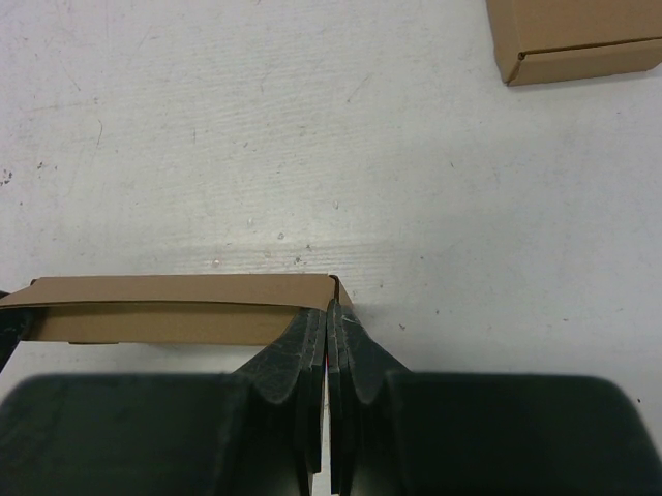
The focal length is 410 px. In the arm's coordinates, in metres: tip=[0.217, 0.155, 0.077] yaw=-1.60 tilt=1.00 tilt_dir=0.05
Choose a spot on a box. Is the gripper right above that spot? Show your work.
Box: at (244, 309)
Going straight down, the gripper lands at: (320, 297)
Gap right in the picture ≈ -0.029 m
Gap up in the picture ≈ -0.005 m
Picture right, in the arm's axes = (cos(yaw), sin(yaw)) = (cos(-1.60), sin(-1.60)) = (-0.029, -1.000)
Picture up, in the arm's axes = (-sin(yaw), cos(yaw)) = (1.000, -0.029)
Move = gap right × picture right + gap up × picture up = -0.029 × (-0.029, -1.000) + (-0.005) × (1.000, -0.029) = (-0.004, 0.029) m
Goal = tip + move = (0.217, 0.155) + (-0.004, 0.029) = (0.213, 0.184) m
Length of the move = √((-0.004)² + 0.029²) = 0.029 m
Lined up (within 0.02 m)? 0.029 ≥ 0.02, so no
